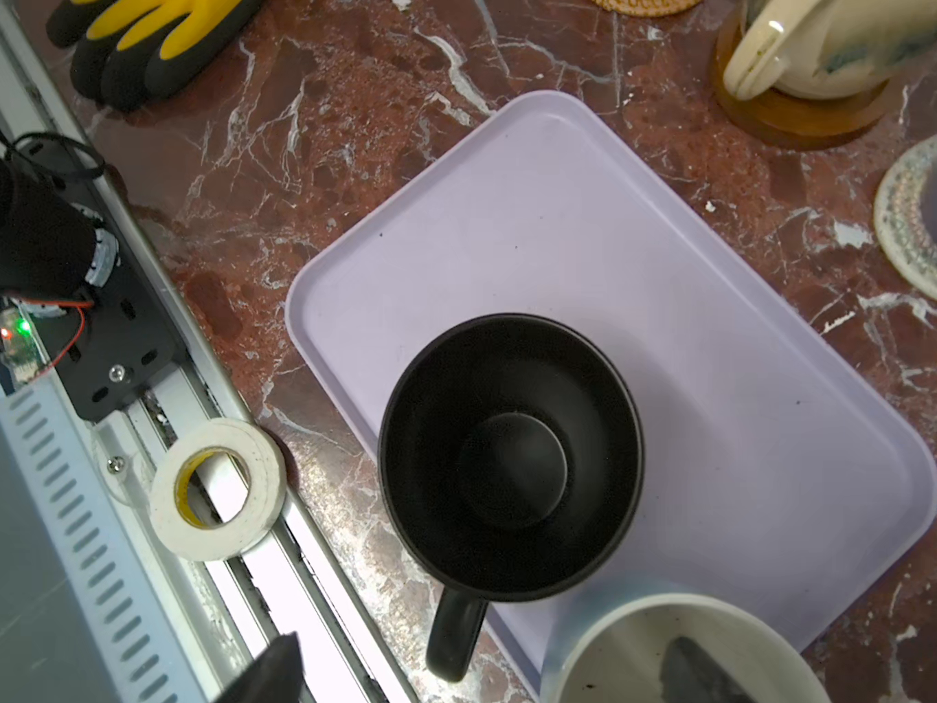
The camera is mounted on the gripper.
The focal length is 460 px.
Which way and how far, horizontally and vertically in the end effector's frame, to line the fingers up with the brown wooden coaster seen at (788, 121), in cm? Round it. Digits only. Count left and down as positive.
[-18, -10]
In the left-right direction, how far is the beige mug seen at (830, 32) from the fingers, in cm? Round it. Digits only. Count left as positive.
-17
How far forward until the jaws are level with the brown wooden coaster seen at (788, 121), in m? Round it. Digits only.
0.25
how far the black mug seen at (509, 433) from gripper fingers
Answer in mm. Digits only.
158
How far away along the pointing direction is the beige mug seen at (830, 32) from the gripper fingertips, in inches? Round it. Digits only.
8
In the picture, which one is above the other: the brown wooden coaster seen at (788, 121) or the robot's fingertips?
the brown wooden coaster seen at (788, 121)
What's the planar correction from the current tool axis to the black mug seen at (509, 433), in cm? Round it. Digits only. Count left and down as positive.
[-2, 4]
